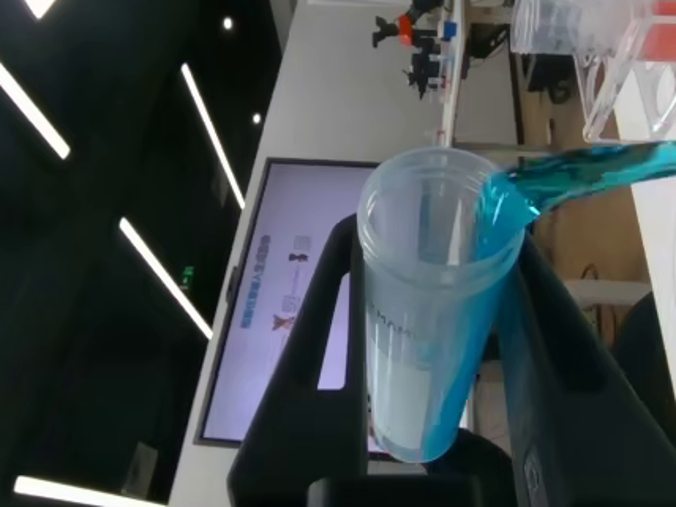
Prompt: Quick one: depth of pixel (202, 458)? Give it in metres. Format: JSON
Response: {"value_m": 3.03}

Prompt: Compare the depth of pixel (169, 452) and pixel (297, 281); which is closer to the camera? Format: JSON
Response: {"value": "pixel (297, 281)"}

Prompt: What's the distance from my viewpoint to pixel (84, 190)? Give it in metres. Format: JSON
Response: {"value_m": 3.96}

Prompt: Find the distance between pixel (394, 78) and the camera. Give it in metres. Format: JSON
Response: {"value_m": 4.14}

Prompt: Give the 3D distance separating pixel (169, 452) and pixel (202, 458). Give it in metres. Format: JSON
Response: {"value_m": 1.58}

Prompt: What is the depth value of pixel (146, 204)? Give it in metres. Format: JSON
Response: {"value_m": 4.33}

